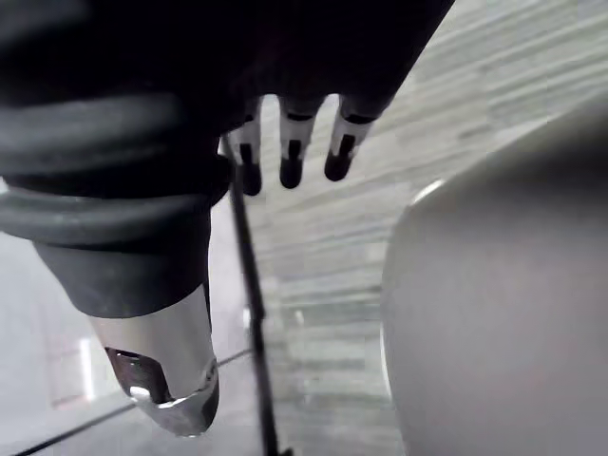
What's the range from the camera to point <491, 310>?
About 95 mm.
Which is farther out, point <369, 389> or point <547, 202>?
Point <369, 389>.
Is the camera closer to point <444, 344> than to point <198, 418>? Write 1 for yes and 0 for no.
0
